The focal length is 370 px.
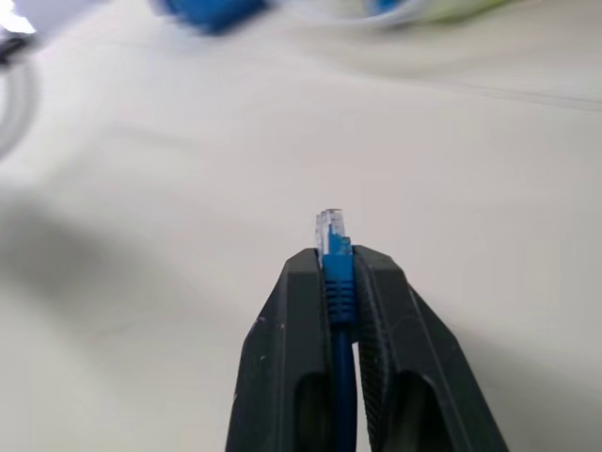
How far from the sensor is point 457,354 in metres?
0.062

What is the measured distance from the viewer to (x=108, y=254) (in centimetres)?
23.4

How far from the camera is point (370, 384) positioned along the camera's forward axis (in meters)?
0.069

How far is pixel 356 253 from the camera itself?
0.287 ft

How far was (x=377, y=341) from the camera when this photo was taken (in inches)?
2.52

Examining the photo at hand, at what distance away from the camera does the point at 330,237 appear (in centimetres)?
9.2

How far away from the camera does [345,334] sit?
0.258ft
